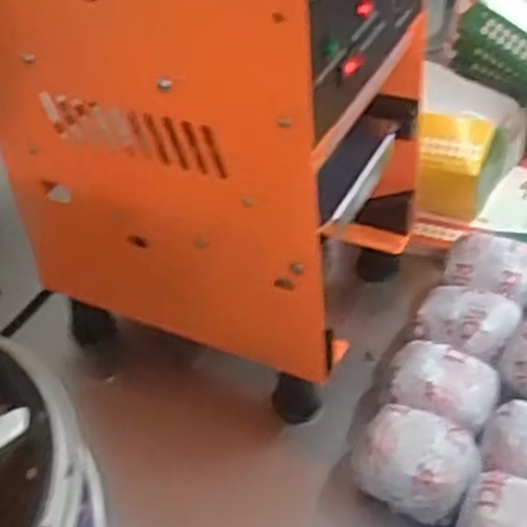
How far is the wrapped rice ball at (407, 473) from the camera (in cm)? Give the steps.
Edge pixels: (359, 434), (467, 490)
Actual size ≈ 8.5 cm
Size in the image = √((467 − 359)² + (490 − 434)²) = 122 px
Focal length ≈ 840 px
Depth = focal length × actual size / size in the image = 840 × 8.5 / 122 = 58.5 cm
